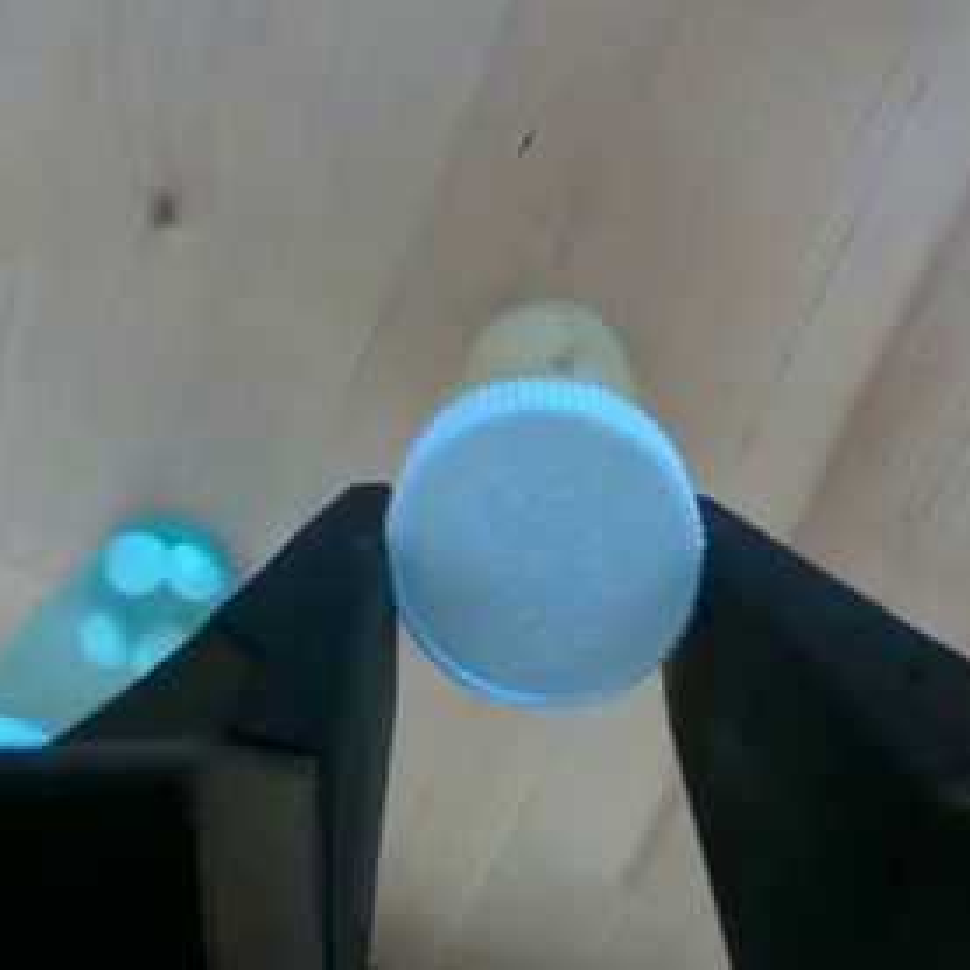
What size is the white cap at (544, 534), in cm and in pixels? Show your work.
Physical span ≈ 2.5 cm
Edges: (544, 379), (544, 705)
Span in the image = 705 − 379 = 326 px
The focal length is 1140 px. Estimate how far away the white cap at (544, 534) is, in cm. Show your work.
Depth = focal length × physical span / span in the image = 1140 × 2.5 / 326 = 8.7 cm
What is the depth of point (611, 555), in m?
0.086
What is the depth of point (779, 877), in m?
0.074
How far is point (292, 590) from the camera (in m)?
0.081
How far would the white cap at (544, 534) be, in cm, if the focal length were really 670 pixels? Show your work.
Depth = focal length × physical span / span in the image = 670 × 2.5 / 326 = 5.1 cm
